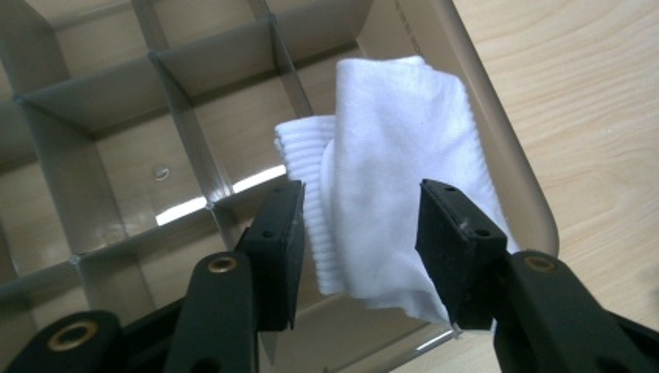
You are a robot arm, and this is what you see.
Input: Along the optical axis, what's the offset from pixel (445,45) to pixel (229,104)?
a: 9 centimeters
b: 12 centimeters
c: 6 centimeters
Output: c
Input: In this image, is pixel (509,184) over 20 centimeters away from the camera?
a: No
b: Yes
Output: a
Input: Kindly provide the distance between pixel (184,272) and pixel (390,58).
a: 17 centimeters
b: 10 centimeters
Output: a
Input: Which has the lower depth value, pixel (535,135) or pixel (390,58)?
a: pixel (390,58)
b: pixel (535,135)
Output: a
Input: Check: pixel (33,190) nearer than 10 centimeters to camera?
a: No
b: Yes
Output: a
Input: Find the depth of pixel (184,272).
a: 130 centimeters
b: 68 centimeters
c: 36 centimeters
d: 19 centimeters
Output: d
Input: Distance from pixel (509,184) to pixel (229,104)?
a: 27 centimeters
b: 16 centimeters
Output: b
